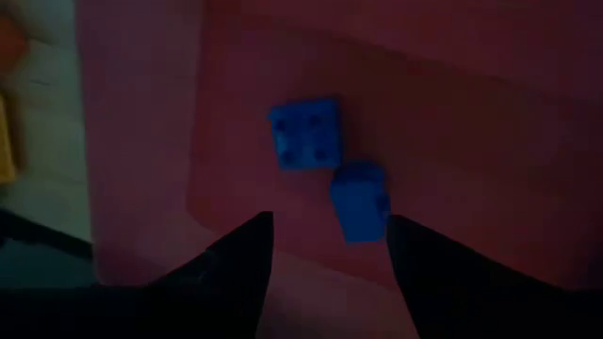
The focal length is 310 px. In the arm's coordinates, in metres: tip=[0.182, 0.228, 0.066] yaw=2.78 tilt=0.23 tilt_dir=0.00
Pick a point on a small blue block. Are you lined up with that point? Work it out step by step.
Small blue block: pixel (306, 128)
Going straight down, the gripper lands at: (351, 151)
Error right in the picture ≈ -0.021 m
Error up in the picture ≈ 0.019 m
Picture right, in the arm's axes = (cos(yaw), sin(yaw)) = (cos(2.78), sin(2.78)) = (-0.935, 0.354)
Picture up, in the arm's axes = (-sin(yaw), cos(yaw)) = (-0.354, -0.935)
Move = error right * picture right + error up * picture up = -0.021 * (-0.935, 0.354) + 0.019 * (-0.354, -0.935) = (0.013, -0.025) m
New position = tip + move = (0.182, 0.228) + (0.013, -0.025) = (0.195, 0.203) m
Length of the move = sqrt(0.013^2 + (-0.025)^2) = 0.028 m
Lined up (within 0.02 m)? 0.028 >= 0.02, so no
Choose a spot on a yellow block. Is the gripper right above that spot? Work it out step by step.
Yellow block: pixel (7, 163)
Going straight down, the gripper lands at: (351, 151)
Error right in the picture ≈ -0.243 m
Error up in the picture ≈ -0.025 m
Picture right, in the arm's axes = (cos(yaw), sin(yaw)) = (cos(2.78), sin(2.78)) = (-0.935, 0.354)
Picture up, in the arm's axes = (-sin(yaw), cos(yaw)) = (-0.354, -0.935)
Move = error right * picture right + error up * picture up = -0.243 * (-0.935, 0.354) + (-0.025) * (-0.354, -0.935) = (0.236, -0.063) m
New position = tip + move = (0.182, 0.228) + (0.236, -0.063) = (0.418, 0.165) m
Length of the move = sqrt(0.236^2 + (-0.063)^2) = 0.244 m
Lined up (within 0.02 m)? 0.244 >= 0.02, so no
